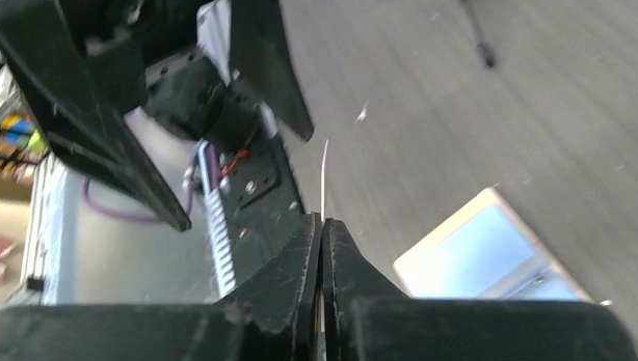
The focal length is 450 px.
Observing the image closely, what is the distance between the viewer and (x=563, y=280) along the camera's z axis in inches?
12.04

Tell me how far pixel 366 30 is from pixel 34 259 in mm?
704

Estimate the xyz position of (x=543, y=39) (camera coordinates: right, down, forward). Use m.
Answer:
(0.195, -0.122, 0.381)

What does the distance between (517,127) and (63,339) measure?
1.266 ft

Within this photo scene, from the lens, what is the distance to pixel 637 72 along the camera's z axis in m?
0.327

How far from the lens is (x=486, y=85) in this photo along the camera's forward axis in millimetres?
399

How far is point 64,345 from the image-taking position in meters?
0.033

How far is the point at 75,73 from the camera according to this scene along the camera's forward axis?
0.186 m

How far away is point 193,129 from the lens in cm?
47.7

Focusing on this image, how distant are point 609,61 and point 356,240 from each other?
25.6 centimetres

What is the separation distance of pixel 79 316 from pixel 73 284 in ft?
2.531

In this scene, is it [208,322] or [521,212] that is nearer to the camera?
[208,322]

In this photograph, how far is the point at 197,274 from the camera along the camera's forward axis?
532 mm

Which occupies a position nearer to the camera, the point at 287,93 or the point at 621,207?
the point at 287,93

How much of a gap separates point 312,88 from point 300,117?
283 millimetres

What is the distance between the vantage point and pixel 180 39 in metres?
0.254

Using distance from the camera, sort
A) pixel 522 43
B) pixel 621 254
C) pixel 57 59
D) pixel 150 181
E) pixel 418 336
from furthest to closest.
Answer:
pixel 522 43 > pixel 621 254 > pixel 150 181 > pixel 57 59 > pixel 418 336

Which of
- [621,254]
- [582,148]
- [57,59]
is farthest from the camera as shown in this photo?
[582,148]

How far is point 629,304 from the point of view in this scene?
0.922 ft

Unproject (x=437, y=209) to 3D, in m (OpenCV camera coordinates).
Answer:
(0.102, 0.024, 0.384)

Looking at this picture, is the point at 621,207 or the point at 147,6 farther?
the point at 621,207

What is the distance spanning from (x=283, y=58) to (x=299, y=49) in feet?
1.129

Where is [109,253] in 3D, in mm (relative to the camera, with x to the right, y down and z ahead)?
(-308, 108, 668)
